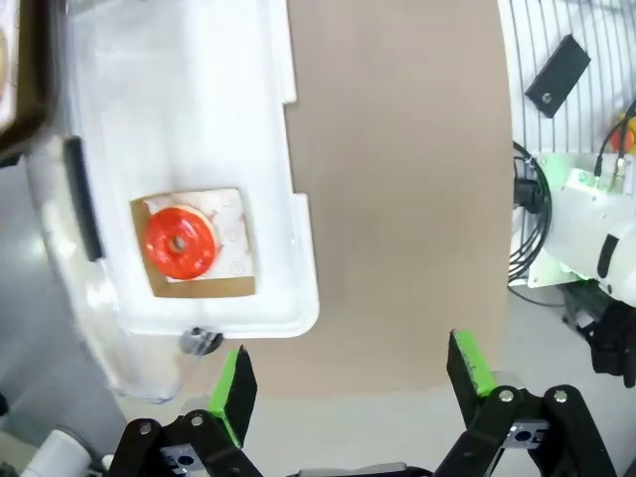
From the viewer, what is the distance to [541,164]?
49.7 cm

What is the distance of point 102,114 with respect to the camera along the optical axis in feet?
1.250

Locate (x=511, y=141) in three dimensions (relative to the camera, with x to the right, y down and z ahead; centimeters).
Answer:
(22.8, -12.0, 37.1)

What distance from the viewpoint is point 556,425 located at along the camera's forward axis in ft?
0.256

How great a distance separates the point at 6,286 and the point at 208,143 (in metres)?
2.107

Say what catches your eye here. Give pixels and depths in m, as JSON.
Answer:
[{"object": "red donut", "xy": [180, 241], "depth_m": 0.401}]

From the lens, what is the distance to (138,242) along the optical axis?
15.96 inches

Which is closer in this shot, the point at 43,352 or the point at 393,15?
the point at 393,15

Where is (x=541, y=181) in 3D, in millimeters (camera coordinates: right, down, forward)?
(354, -98, 489)

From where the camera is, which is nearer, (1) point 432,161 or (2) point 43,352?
(1) point 432,161

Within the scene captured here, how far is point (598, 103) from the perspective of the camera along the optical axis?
458 millimetres

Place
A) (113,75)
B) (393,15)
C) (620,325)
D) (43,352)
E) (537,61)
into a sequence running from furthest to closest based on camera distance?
(43,352) > (620,325) > (537,61) > (113,75) > (393,15)

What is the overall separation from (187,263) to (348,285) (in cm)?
19.6

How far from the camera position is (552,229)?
505mm

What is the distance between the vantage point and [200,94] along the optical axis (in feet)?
1.210

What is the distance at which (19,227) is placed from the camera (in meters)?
1.408

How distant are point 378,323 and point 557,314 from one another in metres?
1.339

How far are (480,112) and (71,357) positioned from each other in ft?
7.276
